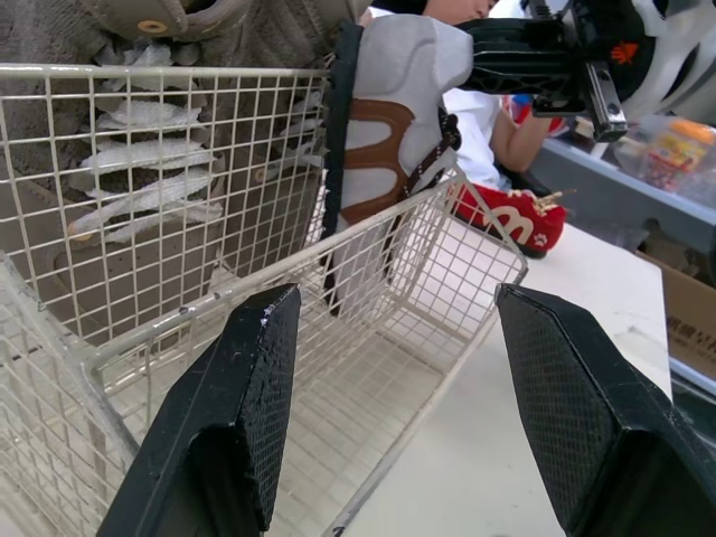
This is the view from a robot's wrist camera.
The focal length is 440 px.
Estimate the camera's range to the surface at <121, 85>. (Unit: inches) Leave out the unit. 6.1
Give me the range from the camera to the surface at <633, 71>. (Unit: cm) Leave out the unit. 21.1
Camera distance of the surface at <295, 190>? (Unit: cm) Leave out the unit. 26.9
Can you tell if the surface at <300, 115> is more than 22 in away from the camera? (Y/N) N
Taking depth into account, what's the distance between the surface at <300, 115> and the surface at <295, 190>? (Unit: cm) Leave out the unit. 4.7
